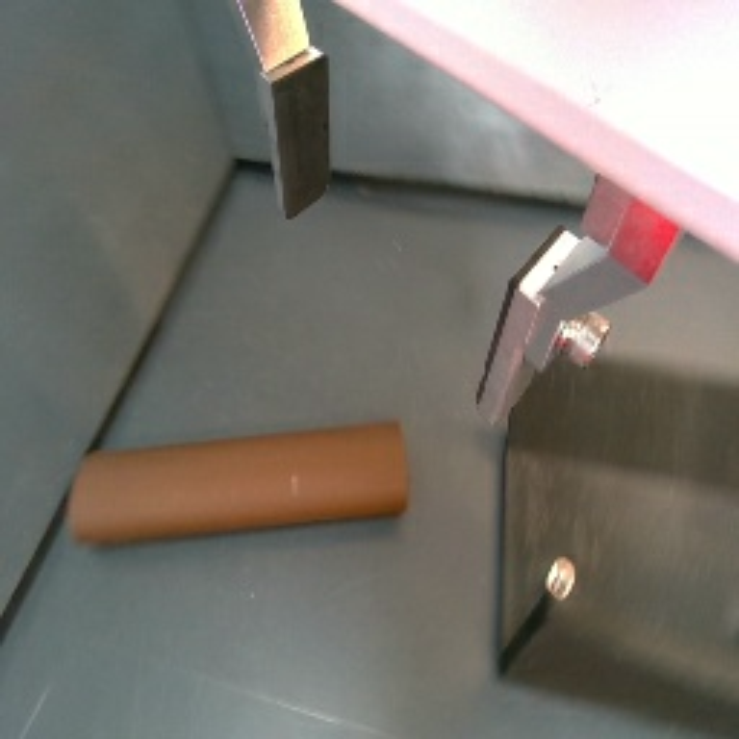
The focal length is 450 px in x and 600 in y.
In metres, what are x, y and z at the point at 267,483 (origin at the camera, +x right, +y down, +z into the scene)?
(-0.041, 0.037, 0.199)

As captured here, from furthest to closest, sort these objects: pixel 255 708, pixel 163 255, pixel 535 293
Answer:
pixel 163 255, pixel 255 708, pixel 535 293

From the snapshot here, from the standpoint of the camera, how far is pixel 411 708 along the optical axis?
0.581ft

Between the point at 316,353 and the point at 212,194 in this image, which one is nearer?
the point at 316,353

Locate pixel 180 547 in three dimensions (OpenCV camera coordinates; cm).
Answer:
(-8.5, 6.1, 21.2)

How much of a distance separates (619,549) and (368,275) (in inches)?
6.92

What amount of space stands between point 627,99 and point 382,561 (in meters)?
0.172

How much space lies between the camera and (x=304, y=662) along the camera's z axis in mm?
187

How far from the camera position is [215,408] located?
246 mm

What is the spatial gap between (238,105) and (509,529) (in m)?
0.288

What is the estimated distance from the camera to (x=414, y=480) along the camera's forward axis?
22.1cm

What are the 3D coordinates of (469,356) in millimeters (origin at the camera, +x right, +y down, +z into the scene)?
(61, -7, 254)

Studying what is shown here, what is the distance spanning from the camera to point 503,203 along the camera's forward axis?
31.2 centimetres

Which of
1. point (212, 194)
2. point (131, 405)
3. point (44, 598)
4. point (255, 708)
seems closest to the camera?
point (255, 708)

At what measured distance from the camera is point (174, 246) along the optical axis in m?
0.288

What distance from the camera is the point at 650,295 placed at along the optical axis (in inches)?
10.51

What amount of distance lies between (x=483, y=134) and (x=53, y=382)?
0.913ft

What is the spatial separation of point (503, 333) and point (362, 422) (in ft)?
0.403

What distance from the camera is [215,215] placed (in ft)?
1.055

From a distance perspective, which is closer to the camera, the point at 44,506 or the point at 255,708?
the point at 255,708

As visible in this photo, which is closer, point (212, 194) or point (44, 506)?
point (44, 506)

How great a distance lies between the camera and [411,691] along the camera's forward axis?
0.589 ft

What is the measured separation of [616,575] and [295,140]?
0.186m
